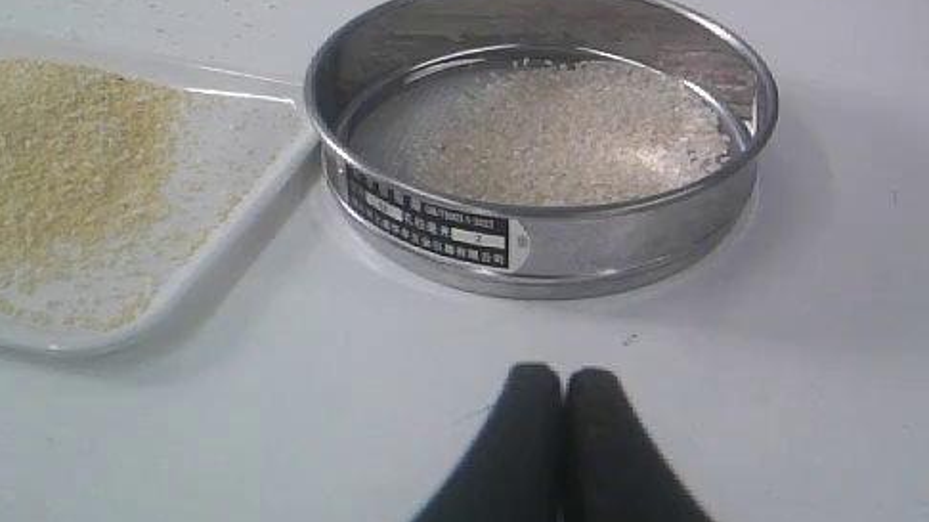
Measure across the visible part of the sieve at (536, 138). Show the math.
Physical size ≈ 17.6 cm
Edges: (322, 138), (767, 138)
Size in the image = 767 - 322 = 445 px
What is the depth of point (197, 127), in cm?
44.8
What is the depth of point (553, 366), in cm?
33.8
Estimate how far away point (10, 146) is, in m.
0.423
